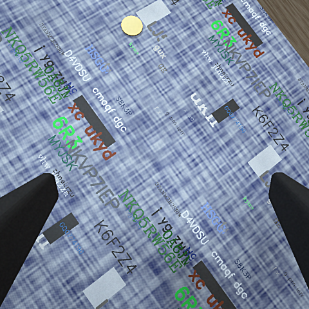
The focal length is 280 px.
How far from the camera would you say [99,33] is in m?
0.313

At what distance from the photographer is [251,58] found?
1.061 feet

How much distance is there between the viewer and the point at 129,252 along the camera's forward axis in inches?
10.95

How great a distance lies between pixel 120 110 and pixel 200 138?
0.297 feet

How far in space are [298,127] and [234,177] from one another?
99 mm

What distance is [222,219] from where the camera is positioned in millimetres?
290

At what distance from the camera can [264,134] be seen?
1.016 ft

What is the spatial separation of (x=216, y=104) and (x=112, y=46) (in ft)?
0.434

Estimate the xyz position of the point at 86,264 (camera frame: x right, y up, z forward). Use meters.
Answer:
(-0.065, -0.107, 0.273)

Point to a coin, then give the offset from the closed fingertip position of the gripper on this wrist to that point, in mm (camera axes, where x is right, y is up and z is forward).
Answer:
(131,26), offset (-30, 160, 178)

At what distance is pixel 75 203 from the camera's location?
0.281m

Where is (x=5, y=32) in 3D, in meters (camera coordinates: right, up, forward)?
(-0.157, 0.129, 0.304)

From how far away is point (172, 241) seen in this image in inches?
11.14

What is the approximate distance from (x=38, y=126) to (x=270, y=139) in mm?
251

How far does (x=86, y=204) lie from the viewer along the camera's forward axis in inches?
11.11
